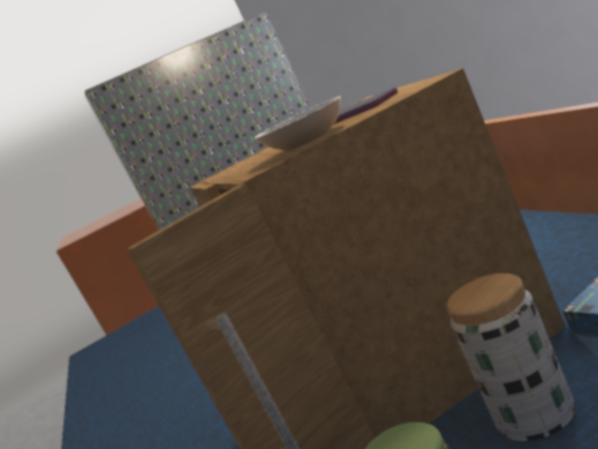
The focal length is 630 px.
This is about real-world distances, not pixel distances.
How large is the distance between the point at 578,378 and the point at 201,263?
420 mm

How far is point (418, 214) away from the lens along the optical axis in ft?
2.257

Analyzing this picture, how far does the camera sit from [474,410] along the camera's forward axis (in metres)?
0.692

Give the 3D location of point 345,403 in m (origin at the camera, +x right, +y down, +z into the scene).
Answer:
(0.049, 0.190, 0.660)

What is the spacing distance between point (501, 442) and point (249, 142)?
146.6cm

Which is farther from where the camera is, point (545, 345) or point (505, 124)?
point (505, 124)

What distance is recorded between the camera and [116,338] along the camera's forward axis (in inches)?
68.54

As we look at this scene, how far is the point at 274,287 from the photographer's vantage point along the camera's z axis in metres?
0.624

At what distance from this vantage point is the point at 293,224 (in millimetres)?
644

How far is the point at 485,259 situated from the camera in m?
0.719

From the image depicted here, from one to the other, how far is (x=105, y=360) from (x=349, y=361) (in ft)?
3.540

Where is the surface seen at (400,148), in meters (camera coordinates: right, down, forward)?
(0.110, -0.083, 0.676)

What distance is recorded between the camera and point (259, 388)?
22.20 inches

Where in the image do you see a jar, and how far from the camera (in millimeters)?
[511,357], 572 millimeters

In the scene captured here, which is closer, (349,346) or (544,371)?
(544,371)

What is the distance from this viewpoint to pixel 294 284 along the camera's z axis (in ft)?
2.091

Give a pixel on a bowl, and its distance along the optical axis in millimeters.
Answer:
(302, 127), 677 millimeters

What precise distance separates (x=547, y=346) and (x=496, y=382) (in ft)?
0.199
